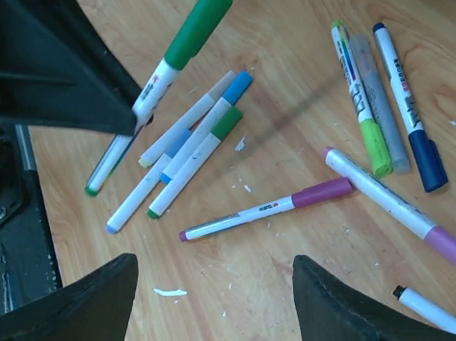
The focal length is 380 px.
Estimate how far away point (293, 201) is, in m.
0.271
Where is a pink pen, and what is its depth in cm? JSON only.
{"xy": [338, 187], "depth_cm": 25.8}
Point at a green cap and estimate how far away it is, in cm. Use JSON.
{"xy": [214, 2], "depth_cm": 15.4}
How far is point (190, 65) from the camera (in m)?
0.384
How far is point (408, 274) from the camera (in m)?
0.230
